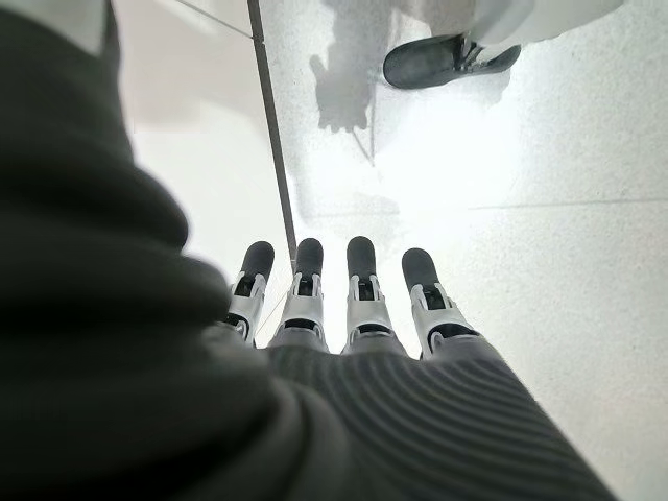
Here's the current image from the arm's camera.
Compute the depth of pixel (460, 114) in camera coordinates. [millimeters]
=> 464 mm
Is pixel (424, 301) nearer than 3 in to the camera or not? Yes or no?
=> no
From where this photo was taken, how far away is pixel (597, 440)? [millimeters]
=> 573 mm
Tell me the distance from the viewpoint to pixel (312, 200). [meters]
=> 0.577 m
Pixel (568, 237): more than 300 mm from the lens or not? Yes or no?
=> yes
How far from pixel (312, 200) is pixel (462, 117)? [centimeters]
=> 27.3 cm
